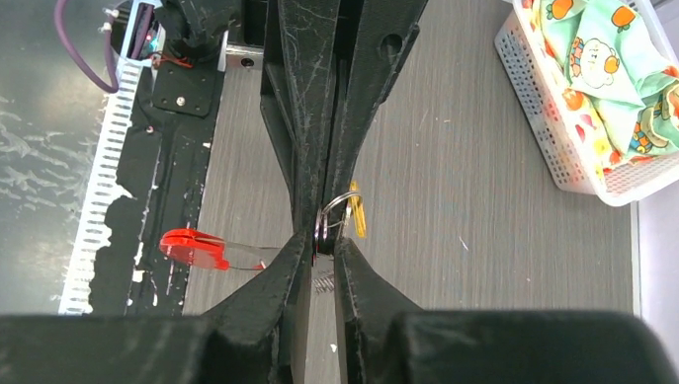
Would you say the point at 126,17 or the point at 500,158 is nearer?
the point at 126,17

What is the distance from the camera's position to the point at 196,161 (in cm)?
53.1

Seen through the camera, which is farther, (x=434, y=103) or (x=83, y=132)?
(x=434, y=103)

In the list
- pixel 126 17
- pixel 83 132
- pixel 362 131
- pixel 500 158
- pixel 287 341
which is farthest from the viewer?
pixel 500 158

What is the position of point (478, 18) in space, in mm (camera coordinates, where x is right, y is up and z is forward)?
(231, 289, 712)

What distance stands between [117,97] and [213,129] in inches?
4.74

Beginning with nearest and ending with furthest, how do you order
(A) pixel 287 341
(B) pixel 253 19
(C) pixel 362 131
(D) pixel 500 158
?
(A) pixel 287 341, (C) pixel 362 131, (B) pixel 253 19, (D) pixel 500 158

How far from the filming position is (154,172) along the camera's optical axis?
0.512 meters

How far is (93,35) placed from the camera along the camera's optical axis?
517 mm

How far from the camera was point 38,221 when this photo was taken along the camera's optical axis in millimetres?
465

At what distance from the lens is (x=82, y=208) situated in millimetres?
481

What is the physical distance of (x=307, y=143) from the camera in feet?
0.497

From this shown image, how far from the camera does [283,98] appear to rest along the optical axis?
0.174 m

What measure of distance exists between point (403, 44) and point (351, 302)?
0.095 meters

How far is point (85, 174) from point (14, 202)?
0.253 ft

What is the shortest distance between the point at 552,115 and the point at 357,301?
0.647 meters

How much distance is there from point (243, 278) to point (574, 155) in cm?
49.8

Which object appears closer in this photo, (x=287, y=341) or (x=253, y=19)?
(x=287, y=341)

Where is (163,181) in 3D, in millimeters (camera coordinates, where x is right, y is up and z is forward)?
(-214, 13, 515)

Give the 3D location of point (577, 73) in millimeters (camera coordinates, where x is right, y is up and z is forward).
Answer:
(359, 179, 649)

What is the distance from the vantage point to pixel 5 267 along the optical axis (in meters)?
0.448

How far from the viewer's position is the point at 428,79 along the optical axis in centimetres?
66.0

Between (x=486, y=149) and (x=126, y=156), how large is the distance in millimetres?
513
